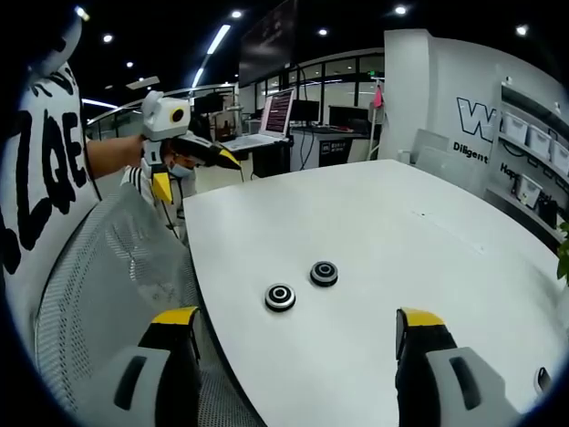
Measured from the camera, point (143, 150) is 235 mm away.
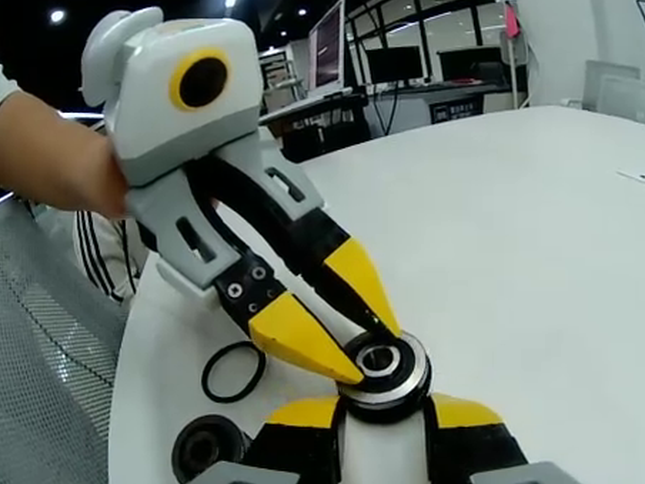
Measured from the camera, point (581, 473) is 55 mm away.
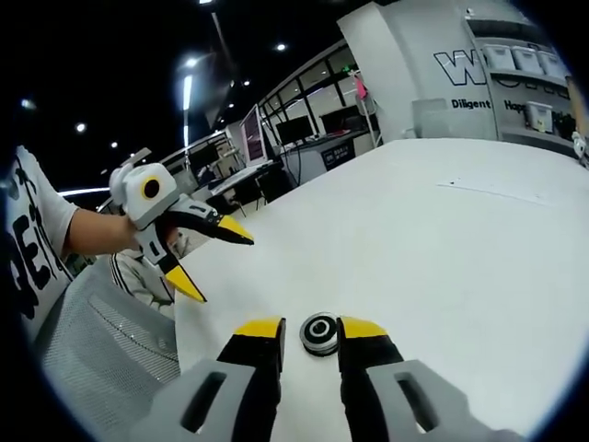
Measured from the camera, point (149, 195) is 179 mm away.
